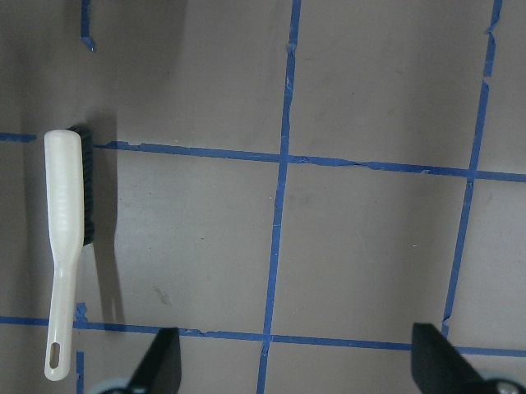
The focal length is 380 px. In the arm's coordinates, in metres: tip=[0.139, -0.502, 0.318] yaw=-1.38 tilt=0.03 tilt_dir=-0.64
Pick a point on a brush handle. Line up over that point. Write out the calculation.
Brush handle: at (64, 185)
Where the gripper would land: (270, 218)
Gap right in the image ≈ -0.224 m
Gap up in the image ≈ 0.051 m
Image right, in the arm's axes = (cos(yaw), sin(yaw)) = (cos(-1.38), sin(-1.38)) = (0.190, -0.982)
Image up, in the arm's axes = (-sin(yaw), cos(yaw)) = (0.982, 0.190)
Move = gap right × image right + gap up × image up = -0.224 × (0.190, -0.982) + 0.051 × (0.982, 0.190) = (0.008, 0.230) m
Goal = tip + move = (0.139, -0.502) + (0.008, 0.230) = (0.147, -0.272) m
Distance to move = √(0.008² + 0.230²) = 0.230 m
Already lined up (within 0.02 m)? 0.230 ≥ 0.02, so no
